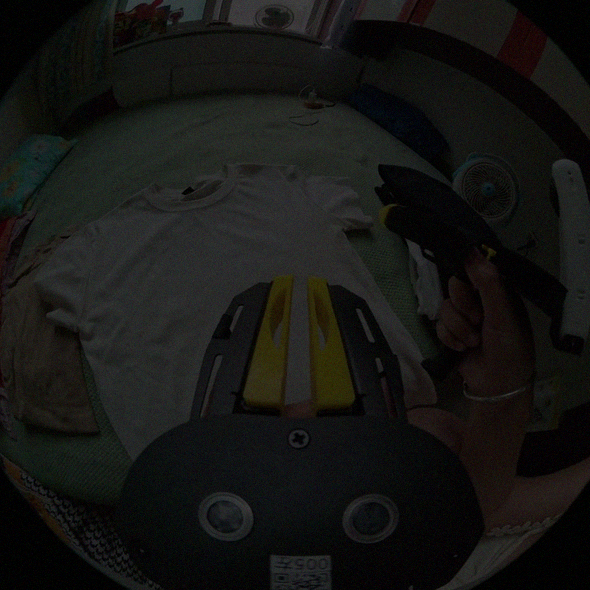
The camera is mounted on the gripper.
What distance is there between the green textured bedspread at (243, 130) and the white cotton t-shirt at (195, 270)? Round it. Around 61 centimeters
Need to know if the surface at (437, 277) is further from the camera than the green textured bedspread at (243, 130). Nope
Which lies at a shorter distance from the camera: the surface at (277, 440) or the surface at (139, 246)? The surface at (277, 440)
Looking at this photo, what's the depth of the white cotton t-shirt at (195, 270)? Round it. Around 30 centimeters
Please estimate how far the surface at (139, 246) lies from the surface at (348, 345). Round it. Around 39 centimeters
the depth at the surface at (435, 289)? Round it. Around 30 centimeters
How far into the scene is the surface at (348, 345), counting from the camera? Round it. Around 8 centimeters
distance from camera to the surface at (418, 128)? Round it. Around 74 centimeters
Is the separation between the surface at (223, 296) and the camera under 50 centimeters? Yep
